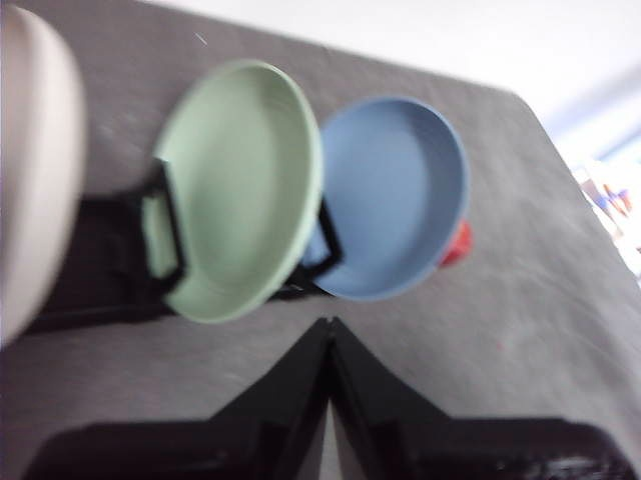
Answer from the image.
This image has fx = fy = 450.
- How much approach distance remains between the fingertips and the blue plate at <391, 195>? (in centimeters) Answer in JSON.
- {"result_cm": 33.3}
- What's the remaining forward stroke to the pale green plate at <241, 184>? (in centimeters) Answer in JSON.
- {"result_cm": 24.9}
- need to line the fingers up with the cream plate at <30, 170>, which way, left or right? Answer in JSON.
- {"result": "left"}
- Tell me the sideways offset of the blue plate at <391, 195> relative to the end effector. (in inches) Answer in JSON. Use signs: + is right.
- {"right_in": 2.4}
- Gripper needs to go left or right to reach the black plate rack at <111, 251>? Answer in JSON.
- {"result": "left"}
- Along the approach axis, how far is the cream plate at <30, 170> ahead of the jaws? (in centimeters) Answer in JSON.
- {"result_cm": 8.7}
